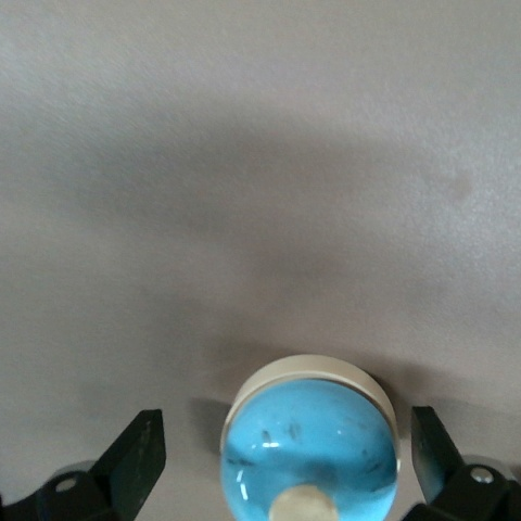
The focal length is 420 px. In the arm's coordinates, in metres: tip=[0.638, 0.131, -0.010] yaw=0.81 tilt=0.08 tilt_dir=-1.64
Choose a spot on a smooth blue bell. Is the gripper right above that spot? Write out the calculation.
Smooth blue bell: at (307, 440)
Where the gripper would land: (287, 415)
Error right in the image ≈ 0.011 m
Error up in the image ≈ 0.015 m (measured in the arm's xy plane; from this camera angle, the point appears below the landing spot)
Image right, in the arm's axes = (cos(yaw), sin(yaw)) = (cos(0.81), sin(0.81)) = (0.689, 0.724)
Image up, in the arm's axes = (-sin(yaw), cos(yaw)) = (-0.724, 0.689)
Move = error right · image right + error up · image up = 0.011 · (0.689, 0.724) + 0.015 · (-0.724, 0.689) = (-0.003, 0.018) m
New position = tip + move = (0.638, 0.131) + (-0.003, 0.018) = (0.635, 0.149) m
Length of the move = √((-0.003)² + 0.018²) = 0.018 m
Lined up (within 0.02 m)? 0.018 < 0.02, so yes
